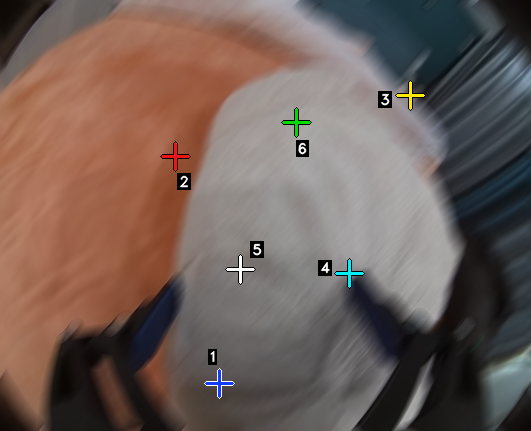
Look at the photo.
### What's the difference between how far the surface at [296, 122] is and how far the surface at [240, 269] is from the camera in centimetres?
approximately 3.6 centimeters

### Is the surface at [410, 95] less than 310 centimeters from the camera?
yes

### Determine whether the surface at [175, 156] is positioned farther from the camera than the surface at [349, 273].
yes

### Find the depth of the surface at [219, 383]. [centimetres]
approximately 8.4 centimeters

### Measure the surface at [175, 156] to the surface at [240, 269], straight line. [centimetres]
approximately 16.8 centimeters

